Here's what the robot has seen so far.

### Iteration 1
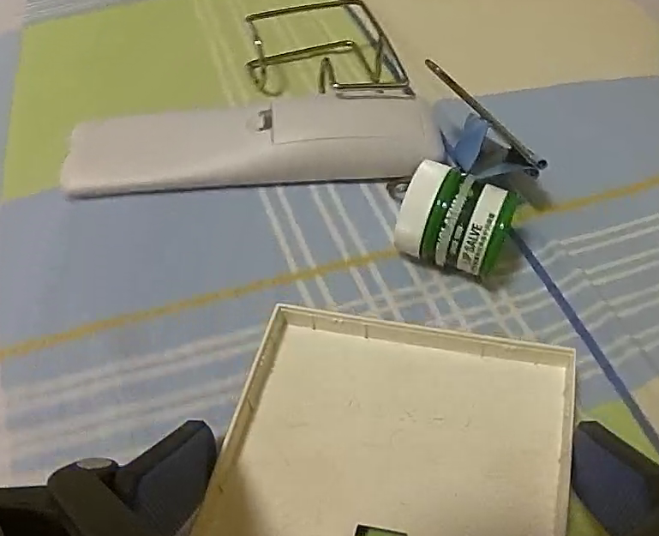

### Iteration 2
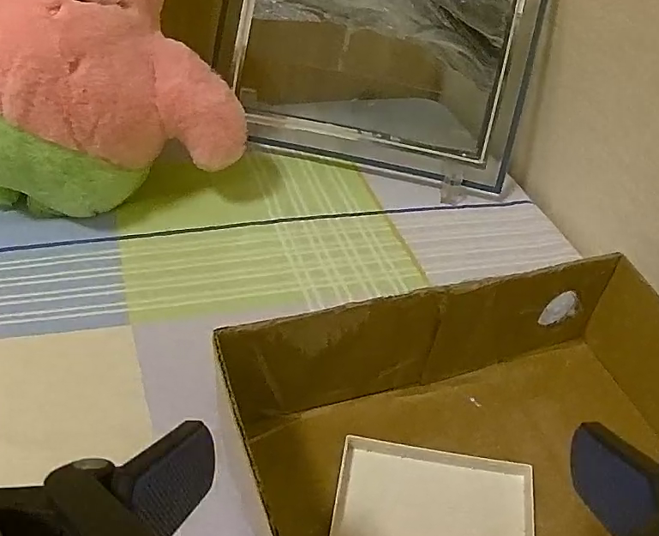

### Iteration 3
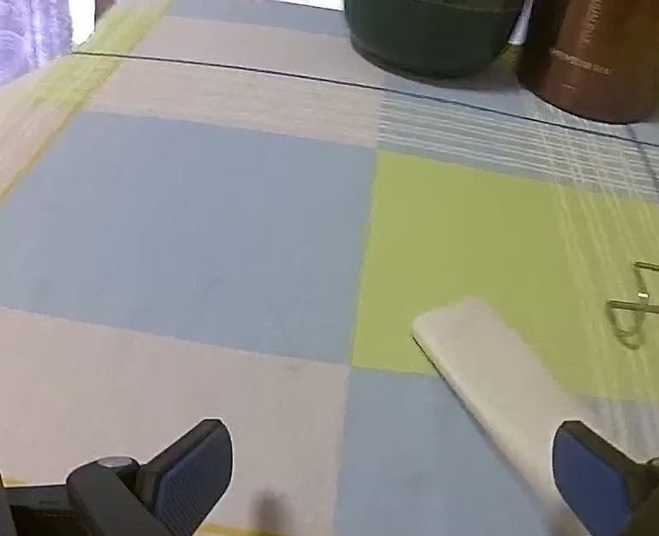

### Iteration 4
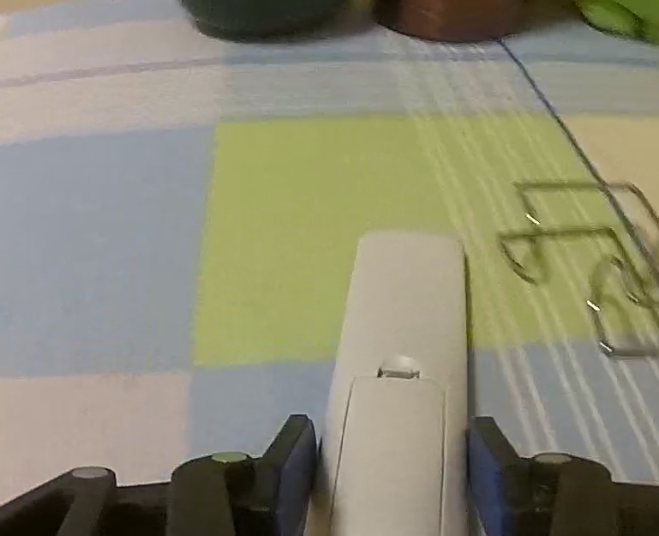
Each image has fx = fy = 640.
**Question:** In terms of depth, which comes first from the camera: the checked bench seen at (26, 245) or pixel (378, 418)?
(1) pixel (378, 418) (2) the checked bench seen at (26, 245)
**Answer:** 1

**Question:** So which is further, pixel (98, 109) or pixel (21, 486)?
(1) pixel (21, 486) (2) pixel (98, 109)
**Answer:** 2

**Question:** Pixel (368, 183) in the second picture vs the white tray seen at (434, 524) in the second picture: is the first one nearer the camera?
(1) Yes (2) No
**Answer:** 2

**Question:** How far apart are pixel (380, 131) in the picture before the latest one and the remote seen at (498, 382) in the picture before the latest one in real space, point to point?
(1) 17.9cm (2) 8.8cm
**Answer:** 1

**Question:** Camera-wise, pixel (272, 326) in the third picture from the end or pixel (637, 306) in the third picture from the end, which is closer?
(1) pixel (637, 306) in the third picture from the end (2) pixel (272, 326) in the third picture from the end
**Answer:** 2

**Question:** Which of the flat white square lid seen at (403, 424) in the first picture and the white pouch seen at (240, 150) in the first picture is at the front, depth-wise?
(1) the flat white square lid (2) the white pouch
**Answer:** 1

